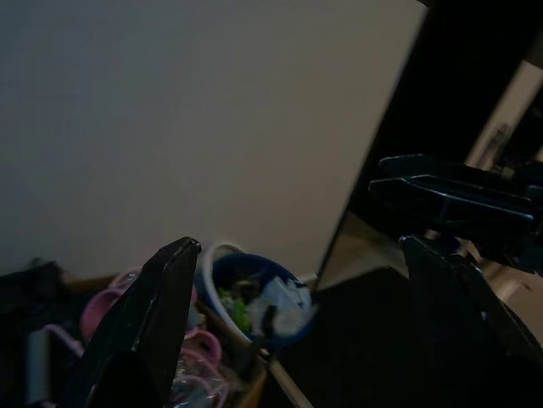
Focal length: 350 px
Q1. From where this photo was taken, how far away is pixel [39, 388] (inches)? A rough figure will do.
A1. about 18 inches

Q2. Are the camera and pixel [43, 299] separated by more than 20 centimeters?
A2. yes

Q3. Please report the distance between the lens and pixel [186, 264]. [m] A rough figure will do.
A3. about 0.10 meters

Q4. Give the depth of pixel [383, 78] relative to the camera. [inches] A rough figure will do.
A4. about 38 inches

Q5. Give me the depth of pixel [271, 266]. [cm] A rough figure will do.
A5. about 91 centimeters

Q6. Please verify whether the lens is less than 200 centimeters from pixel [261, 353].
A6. yes

